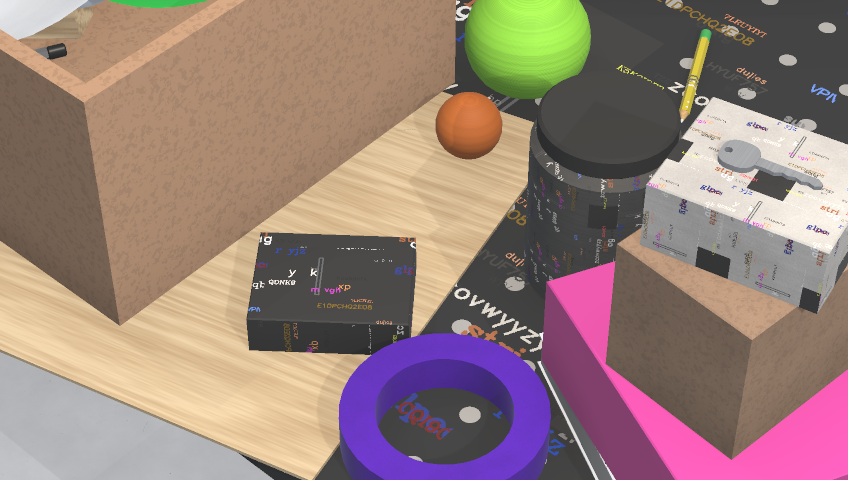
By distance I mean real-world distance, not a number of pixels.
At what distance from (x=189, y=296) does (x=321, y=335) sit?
0.311 feet

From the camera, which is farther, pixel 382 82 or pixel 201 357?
pixel 382 82

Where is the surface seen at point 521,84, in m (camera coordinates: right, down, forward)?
(0.063, -0.100, 1.240)

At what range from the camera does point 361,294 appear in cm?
110.6

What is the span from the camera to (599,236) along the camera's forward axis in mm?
1080

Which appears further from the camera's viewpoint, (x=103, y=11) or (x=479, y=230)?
(x=103, y=11)

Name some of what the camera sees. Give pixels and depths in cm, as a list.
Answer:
- pencil (694, 74): 128.6 cm

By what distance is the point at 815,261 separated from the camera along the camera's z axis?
0.871 meters

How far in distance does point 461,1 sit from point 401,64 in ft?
0.483

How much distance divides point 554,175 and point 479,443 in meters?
0.154

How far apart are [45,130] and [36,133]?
0.012 metres

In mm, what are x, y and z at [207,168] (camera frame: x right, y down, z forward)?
(-126, -42, 1119)

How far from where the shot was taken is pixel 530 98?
1.260 meters

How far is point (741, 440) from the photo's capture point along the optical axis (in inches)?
36.85

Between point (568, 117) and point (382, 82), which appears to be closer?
point (568, 117)

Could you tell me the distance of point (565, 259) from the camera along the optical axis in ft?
3.612

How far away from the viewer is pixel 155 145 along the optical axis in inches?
42.19

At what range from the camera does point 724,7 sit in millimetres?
1351
